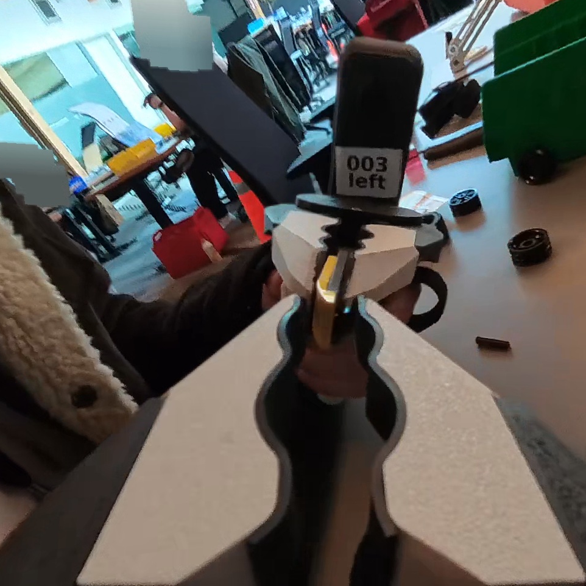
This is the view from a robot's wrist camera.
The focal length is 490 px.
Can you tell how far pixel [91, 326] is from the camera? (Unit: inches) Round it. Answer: Roughly 14 inches from the viewpoint.
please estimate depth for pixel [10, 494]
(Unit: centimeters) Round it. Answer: I'd say 29 centimeters.
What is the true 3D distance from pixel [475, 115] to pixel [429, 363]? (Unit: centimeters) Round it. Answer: That's roughly 72 centimeters.
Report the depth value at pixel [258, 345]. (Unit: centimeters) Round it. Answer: The depth is 11 centimeters.
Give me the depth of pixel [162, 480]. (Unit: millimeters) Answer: About 77 millimeters from the camera.
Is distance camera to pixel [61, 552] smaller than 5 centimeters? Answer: No
